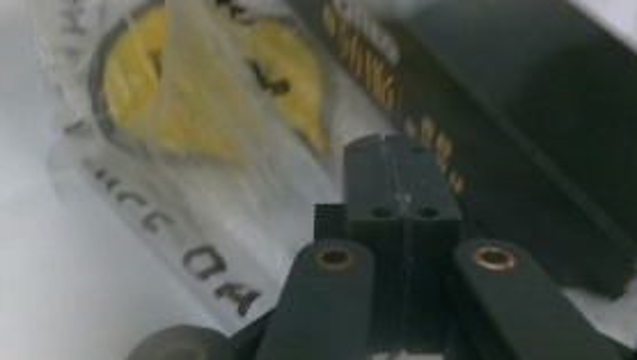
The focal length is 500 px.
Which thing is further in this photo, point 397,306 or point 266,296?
point 266,296

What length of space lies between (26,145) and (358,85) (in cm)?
13.3

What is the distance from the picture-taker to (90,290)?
0.17 m

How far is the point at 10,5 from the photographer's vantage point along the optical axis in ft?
0.81

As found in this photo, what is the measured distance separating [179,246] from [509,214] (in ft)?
0.32

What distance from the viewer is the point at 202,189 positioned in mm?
163

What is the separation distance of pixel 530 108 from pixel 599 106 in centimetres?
1.6

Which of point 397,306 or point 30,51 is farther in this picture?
point 30,51

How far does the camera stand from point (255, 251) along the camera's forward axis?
0.15m

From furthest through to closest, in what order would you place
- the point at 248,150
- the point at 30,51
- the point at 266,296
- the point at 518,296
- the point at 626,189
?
1. the point at 30,51
2. the point at 248,150
3. the point at 266,296
4. the point at 626,189
5. the point at 518,296

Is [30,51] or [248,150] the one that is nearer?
[248,150]

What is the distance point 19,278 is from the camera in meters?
0.17

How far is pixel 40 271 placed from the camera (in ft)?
0.56

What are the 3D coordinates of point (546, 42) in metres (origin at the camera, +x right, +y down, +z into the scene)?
(0.062, -0.037, 0.131)

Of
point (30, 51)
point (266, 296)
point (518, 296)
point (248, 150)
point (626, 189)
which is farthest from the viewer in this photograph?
point (30, 51)

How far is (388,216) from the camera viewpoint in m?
0.08

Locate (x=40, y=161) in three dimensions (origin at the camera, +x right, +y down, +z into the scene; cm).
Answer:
(-10.7, -0.7, 19.5)

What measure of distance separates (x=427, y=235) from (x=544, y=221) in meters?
0.04

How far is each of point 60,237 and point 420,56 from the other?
0.14 metres

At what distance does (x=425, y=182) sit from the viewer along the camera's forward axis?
0.09m

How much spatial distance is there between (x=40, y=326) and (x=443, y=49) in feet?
0.49

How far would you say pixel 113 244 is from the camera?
0.570 ft

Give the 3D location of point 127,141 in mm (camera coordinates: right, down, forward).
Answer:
(-65, -13, 170)
